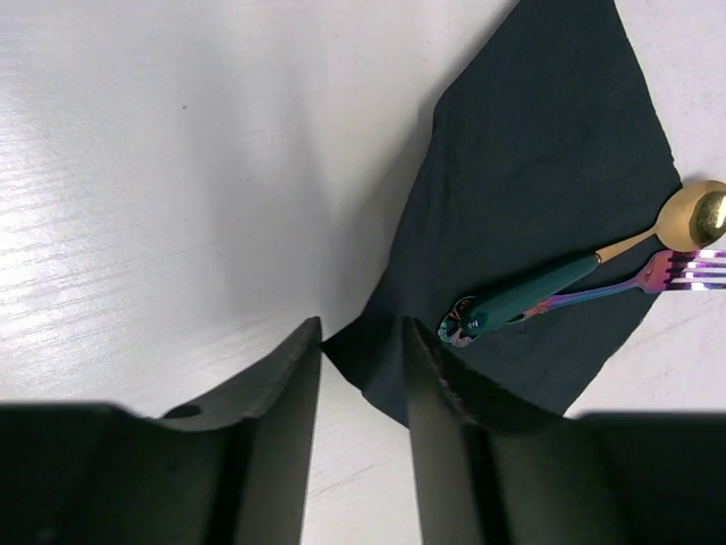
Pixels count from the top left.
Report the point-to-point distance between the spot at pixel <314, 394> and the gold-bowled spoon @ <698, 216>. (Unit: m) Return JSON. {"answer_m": 0.230}
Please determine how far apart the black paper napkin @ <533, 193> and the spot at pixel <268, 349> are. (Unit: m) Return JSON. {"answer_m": 0.138}
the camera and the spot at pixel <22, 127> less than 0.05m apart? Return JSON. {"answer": false}
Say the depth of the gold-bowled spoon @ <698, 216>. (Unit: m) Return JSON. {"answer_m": 0.236}
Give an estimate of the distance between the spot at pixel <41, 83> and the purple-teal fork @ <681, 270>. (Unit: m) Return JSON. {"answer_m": 0.315}
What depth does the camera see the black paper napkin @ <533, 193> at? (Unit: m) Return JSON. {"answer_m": 0.205}
